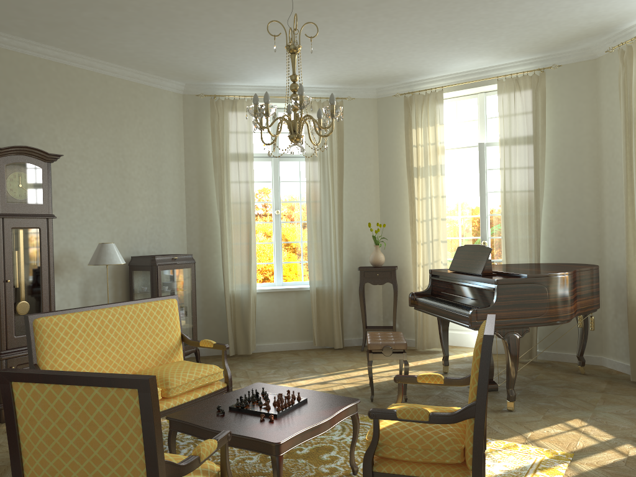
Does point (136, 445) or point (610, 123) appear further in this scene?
point (610, 123)

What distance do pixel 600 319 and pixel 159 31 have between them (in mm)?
5677

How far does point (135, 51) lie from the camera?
234 inches

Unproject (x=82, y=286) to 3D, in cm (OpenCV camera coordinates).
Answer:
(-259, 52, 606)

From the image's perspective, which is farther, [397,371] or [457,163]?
[457,163]

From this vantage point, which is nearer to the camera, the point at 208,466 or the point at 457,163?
the point at 208,466

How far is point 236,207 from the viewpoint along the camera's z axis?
287 inches

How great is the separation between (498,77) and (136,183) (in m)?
4.65

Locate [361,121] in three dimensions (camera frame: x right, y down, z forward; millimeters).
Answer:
(610, -1654, 7780)

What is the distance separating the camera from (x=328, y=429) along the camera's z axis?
10.7ft

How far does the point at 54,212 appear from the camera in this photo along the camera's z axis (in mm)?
5814

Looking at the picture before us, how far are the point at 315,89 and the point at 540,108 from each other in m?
2.91

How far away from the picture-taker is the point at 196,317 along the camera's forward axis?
6706mm

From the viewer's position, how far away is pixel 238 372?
6.42m

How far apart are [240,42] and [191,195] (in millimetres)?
2341

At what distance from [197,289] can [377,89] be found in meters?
3.69

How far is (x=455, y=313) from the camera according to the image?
16.6 feet

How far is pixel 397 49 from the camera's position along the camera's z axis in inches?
240

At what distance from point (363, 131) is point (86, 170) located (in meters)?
3.70

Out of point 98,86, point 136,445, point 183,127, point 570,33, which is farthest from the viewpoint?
point 183,127

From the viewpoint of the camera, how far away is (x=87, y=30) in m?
5.30

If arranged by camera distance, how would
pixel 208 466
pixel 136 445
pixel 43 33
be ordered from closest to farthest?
pixel 136 445
pixel 208 466
pixel 43 33

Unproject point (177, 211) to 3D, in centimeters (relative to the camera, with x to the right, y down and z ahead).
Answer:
(-184, -35, 720)
